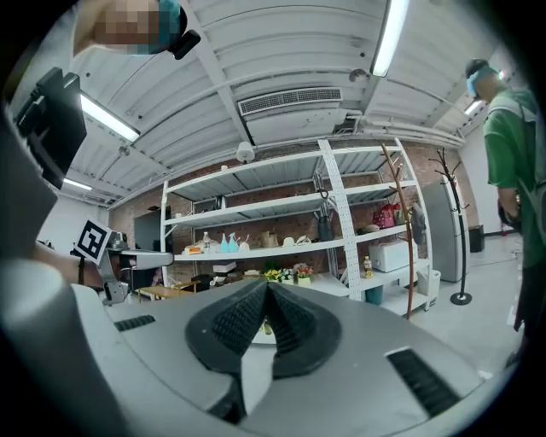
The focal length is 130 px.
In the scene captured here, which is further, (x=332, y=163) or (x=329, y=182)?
(x=329, y=182)

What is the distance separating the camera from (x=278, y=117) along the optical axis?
53.77 inches

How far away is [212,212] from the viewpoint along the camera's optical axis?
1201 millimetres

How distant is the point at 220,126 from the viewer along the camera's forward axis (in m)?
1.69

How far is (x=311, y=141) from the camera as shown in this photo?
1723 mm

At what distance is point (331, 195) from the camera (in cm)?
104.1

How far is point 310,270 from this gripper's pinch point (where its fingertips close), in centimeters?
124.7

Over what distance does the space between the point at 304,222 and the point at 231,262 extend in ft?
3.59

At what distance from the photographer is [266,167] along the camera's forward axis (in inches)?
51.55

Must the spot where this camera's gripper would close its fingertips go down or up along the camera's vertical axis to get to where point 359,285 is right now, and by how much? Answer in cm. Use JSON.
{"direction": "down", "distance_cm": 51.7}

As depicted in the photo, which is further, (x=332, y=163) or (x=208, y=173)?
(x=208, y=173)

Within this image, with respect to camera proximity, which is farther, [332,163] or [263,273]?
[263,273]

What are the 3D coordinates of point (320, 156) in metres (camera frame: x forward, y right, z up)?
(1.215, 0.513, 0.630)

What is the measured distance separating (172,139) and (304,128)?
6.994 ft

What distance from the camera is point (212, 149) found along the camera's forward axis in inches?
85.53

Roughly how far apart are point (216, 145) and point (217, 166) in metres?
0.45

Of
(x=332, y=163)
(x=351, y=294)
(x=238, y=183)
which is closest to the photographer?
(x=351, y=294)

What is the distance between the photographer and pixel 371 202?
1553 mm

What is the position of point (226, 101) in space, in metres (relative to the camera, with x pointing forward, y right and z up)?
(1.141, -0.507, 1.337)

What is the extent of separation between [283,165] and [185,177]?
1.98m

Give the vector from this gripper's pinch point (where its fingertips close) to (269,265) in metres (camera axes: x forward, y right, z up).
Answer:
(1.290, -0.010, -0.478)

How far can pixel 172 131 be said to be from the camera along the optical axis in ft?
4.99

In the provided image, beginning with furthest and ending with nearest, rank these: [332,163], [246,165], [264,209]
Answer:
[264,209], [246,165], [332,163]

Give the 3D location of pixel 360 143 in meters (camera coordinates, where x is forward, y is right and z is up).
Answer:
(1.715, 1.484, 1.222)

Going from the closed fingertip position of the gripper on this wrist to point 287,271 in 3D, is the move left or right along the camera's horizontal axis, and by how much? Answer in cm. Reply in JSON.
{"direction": "right", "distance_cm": 17.7}

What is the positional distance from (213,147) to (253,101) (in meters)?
1.26

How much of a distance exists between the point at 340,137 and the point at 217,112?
1854 mm
